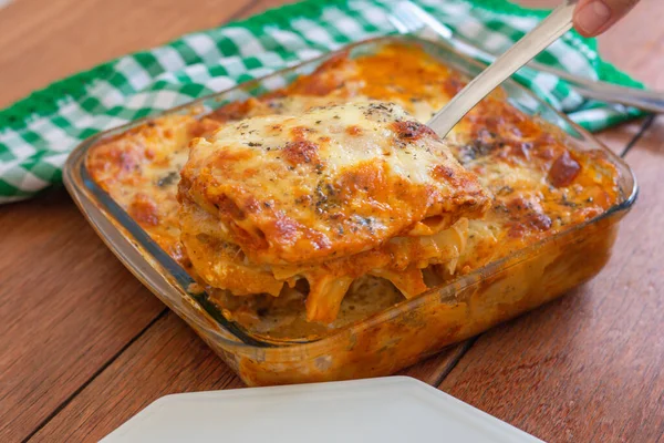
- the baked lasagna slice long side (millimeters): 132
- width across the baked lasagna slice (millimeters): 92
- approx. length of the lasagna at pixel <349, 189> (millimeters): 223
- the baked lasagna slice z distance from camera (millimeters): 522
